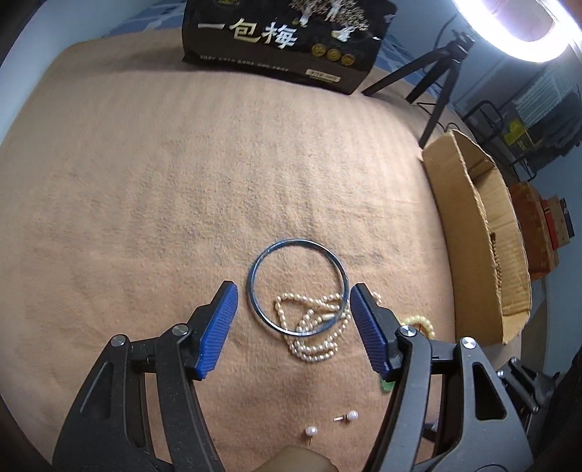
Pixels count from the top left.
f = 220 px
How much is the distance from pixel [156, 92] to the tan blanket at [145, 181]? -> 116mm
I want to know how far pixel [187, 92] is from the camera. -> 183mm
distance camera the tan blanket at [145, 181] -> 142mm
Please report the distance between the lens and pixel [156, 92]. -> 172mm
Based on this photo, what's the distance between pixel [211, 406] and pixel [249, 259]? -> 107mm
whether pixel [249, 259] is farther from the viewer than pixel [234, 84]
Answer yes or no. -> no
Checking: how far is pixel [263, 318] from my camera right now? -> 133mm
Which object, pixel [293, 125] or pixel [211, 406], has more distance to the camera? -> pixel [293, 125]
